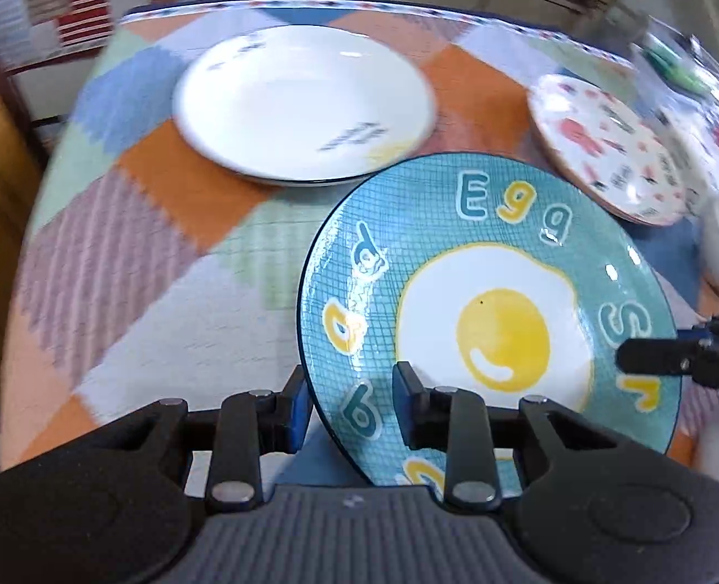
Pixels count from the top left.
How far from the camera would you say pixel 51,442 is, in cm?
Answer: 18.0 cm
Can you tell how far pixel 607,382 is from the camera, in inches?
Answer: 7.0 in
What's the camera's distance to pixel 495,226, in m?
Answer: 0.206 m
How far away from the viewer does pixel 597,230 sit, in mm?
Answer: 197 mm
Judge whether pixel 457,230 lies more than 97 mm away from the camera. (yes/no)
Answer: Yes
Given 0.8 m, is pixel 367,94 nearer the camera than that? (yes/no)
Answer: Yes
